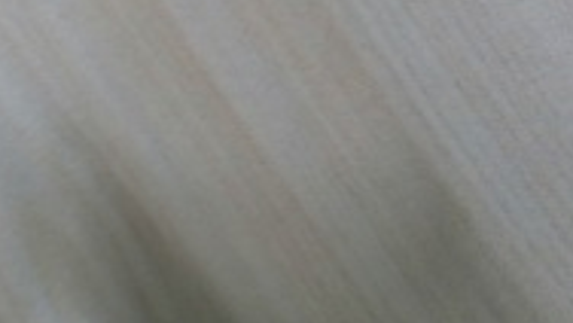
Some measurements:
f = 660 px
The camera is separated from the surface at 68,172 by 4.8 inches.
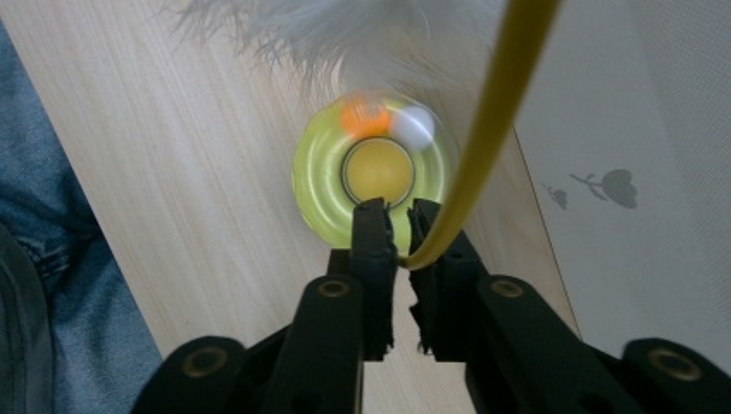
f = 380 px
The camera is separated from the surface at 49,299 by 10.4 inches.
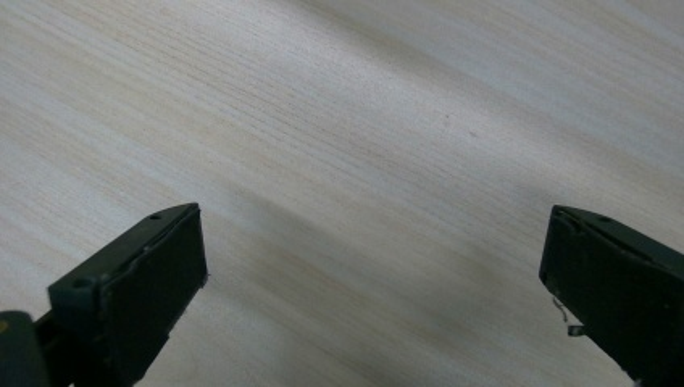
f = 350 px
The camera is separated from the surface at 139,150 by 4.8 inches.
